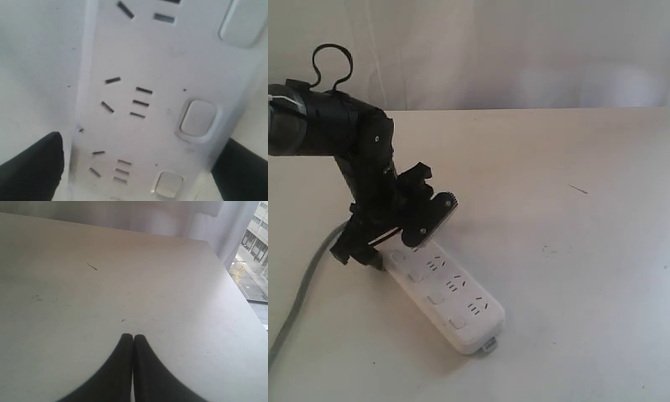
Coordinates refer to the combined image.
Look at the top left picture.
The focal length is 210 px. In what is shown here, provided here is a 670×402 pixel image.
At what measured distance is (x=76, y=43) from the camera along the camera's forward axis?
124mm

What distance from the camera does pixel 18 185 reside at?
3.03 inches

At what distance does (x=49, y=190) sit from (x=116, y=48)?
0.078 metres

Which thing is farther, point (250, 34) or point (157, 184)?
point (157, 184)

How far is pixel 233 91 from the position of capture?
7.8 centimetres

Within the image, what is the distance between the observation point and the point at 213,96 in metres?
0.081

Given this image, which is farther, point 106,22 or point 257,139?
point 257,139

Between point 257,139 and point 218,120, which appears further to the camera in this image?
point 257,139

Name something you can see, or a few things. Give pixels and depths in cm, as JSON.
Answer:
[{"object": "switches", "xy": [198, 118], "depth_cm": 8.5}]

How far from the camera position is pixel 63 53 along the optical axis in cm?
12.9

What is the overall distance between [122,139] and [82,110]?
23mm

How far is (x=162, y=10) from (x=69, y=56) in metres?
0.077

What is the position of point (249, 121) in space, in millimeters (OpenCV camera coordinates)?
(67, 18, 120)

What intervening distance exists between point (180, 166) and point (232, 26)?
6.4cm

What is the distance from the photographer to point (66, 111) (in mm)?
149

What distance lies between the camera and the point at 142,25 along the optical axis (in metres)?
0.075

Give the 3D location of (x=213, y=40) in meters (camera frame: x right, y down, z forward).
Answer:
(0.028, -0.017, 0.072)

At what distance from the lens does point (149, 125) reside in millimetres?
91
